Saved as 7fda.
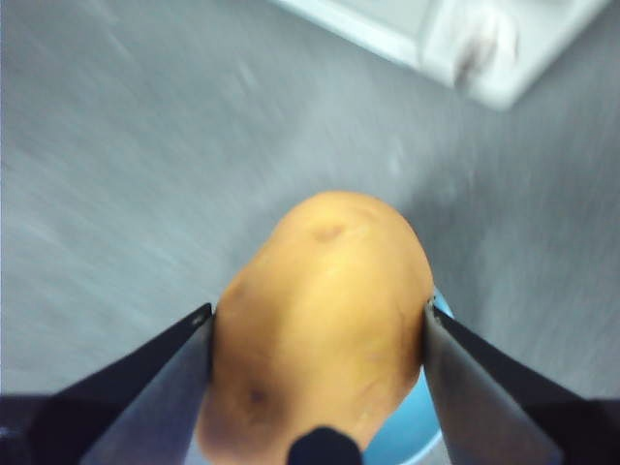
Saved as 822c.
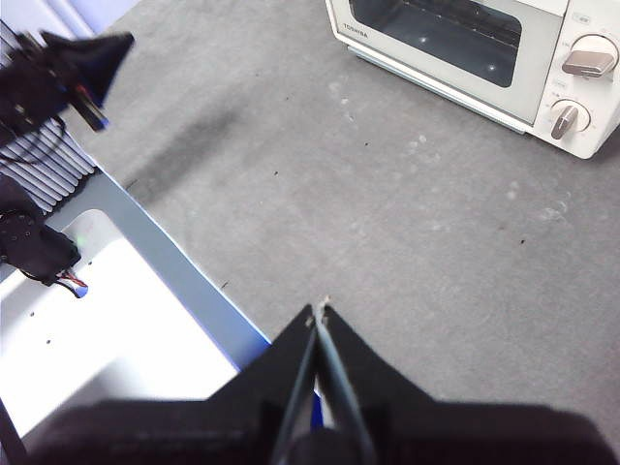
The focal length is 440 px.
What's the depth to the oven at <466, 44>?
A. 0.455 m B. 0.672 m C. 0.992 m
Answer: A.
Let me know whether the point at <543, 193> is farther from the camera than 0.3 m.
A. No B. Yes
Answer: B.
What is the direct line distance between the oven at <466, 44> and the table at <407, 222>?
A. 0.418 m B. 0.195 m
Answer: B.
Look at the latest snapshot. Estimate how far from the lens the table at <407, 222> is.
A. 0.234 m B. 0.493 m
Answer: B.
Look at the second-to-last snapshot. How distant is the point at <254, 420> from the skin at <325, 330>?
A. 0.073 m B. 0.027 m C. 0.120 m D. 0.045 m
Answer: B.
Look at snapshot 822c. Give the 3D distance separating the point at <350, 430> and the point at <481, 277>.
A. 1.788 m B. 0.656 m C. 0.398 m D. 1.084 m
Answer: C.
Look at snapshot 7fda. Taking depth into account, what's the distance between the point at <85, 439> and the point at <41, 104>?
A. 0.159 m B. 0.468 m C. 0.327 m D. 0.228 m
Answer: C.
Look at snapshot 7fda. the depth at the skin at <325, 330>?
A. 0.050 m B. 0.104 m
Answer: B.
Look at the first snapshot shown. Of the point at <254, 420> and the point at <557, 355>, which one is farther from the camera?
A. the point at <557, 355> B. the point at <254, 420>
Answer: A.
